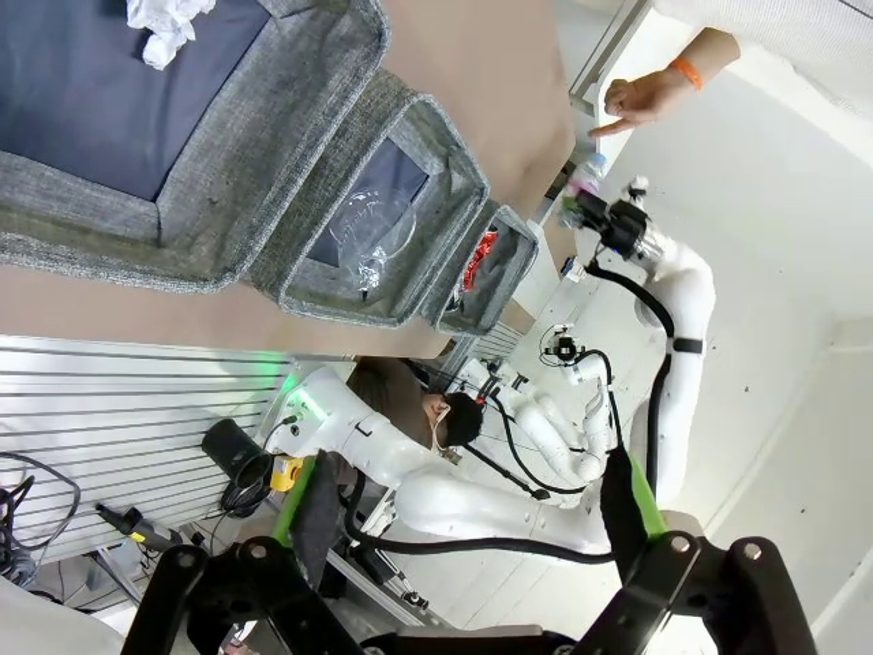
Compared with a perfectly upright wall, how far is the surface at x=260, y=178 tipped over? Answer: roughly 3°
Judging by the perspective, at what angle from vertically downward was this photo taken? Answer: roughly 73°
